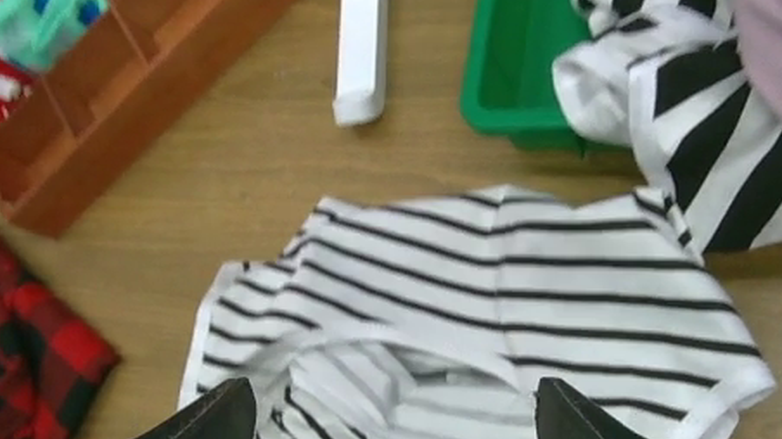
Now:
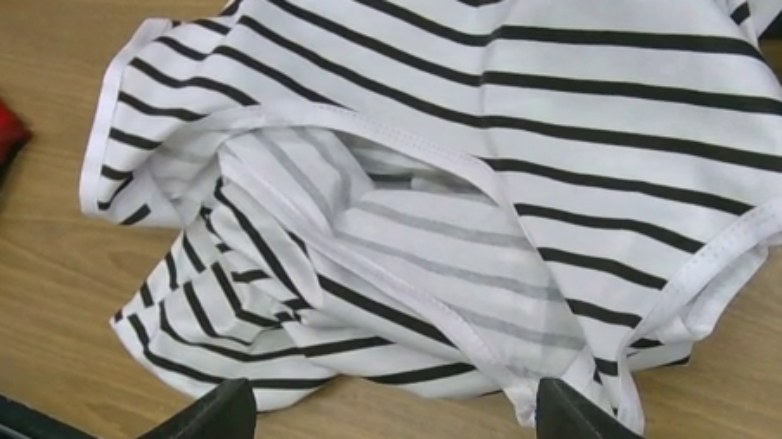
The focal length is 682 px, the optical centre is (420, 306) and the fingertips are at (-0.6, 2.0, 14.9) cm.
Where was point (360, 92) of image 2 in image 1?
[401, 311]
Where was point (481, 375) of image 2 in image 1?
out of view
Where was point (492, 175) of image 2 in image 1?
[512, 368]
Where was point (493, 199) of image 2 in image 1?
[515, 388]
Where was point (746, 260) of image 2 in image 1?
[723, 422]
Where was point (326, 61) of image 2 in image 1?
[372, 289]
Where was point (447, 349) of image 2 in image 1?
out of view
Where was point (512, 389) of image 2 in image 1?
out of view
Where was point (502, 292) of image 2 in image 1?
out of view
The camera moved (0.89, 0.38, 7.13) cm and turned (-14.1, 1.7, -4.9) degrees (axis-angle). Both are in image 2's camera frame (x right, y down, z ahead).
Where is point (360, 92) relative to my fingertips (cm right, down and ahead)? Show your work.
In image 1: (401, 311)
Lens distortion: small
Corrected for the turn = (401, 311) rotated by (14.1, -1.7, 4.9) degrees = (387, 137)
Disparity in y = 137 - 92 = 45 px
Pixels from centre = 137 - 306 = -169 px
Depth = (focal length * move down - pixels from centre * move ahead) / disparity = (682 * 0.38 - (-169) * 7.13) / 45 = (259.16 - (-1204.97)) / 45 = 1464.13 / 45 = 32.5 cm
Right of the camera = (x - centre x) * depth / focal length = (360 - 420) * 32.5 / 682 = -2.9 cm
Down from the camera = (y - centre y) * depth / focal length = (92 - 306) * 32.5 / 682 = -10.2 cm
Offset = (right, down, depth) - fingertips = (-2.9, -10.2, 32.5) - (-0.6, 2.0, 14.9) = (-2.3, -12.2, 17.6) cm
Between the fingers? no
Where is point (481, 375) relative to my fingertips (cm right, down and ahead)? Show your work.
In image 1: out of view, so can't triangulate
Estimated depth ~ 28.1 cm
Right of the camera = (x - centre x) * depth / focal length = (481 - 420) * 28.1 / 682 = 2.5 cm
Down from the camera = (y - centre y) * depth / focal length = (375 - 306) * 28.1 / 682 = 2.8 cm
Offset = (right, down, depth) - fingertips = (2.5, 2.8, 28.1) - (-0.6, 2.0, 14.9) = (3.1, 0.8, 13.2) cm
Between the fingers? no
